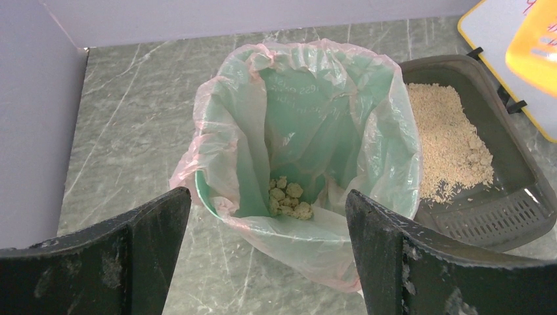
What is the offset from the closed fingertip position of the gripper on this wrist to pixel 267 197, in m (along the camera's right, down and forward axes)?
(-0.010, 0.046, 0.320)

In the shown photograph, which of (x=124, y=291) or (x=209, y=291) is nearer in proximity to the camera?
(x=124, y=291)

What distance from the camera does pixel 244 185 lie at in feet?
1.13

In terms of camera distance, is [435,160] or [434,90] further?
[434,90]

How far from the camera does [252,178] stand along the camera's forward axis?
0.38 meters

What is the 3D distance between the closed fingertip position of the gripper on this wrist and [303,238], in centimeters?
10.4

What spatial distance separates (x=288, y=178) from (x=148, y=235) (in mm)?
413

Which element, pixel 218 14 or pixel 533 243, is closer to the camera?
pixel 533 243

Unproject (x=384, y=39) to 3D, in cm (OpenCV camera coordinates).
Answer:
(25.8, -29.0, 67.9)

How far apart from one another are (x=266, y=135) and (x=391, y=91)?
0.20 metres

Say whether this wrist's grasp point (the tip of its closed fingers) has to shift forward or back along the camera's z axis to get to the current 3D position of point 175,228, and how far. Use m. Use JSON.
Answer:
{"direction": "back", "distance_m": 0.022}

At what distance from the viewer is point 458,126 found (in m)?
0.57

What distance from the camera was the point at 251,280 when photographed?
0.46 metres

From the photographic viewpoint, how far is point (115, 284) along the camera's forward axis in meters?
0.08

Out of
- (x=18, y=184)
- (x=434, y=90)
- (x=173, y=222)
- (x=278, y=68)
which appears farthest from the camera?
(x=434, y=90)

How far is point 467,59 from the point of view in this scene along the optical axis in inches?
20.06

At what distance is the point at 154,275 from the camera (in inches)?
4.20

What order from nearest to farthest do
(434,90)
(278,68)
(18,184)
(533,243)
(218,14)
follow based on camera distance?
(278,68) < (18,184) < (533,243) < (434,90) < (218,14)

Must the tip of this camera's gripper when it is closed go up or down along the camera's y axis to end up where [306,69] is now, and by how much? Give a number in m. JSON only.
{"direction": "up", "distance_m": 0.120}

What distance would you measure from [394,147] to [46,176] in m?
0.58

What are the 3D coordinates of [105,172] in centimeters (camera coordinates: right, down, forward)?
(-32.7, 2.6, 53.4)

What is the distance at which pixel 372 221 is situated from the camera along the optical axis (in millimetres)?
108

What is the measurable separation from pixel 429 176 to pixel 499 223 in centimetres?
13.2

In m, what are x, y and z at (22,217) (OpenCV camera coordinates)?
(-0.412, 0.094, 0.452)

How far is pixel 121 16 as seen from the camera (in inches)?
24.04

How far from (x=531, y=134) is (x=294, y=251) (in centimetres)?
62.1

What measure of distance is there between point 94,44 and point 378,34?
67.8cm
